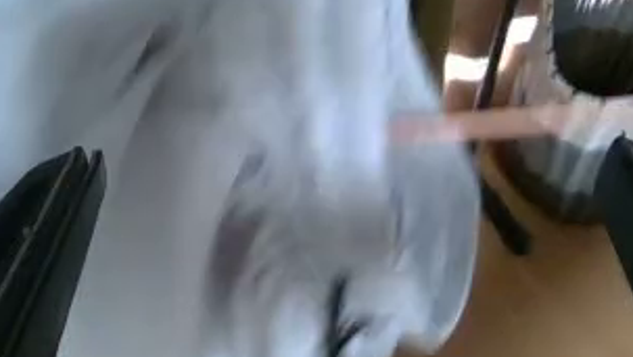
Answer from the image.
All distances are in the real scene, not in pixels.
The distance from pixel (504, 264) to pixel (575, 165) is 0.3 meters.
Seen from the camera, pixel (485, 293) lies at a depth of 1.2 meters.
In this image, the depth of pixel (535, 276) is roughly 1.2 meters.
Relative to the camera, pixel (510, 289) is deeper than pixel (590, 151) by 0.2 meters.
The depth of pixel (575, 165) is 1.0 meters.
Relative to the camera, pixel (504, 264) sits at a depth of 1.2 meters.
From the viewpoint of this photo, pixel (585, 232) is 1.2 meters away.
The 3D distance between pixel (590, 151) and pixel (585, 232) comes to 0.3 meters.
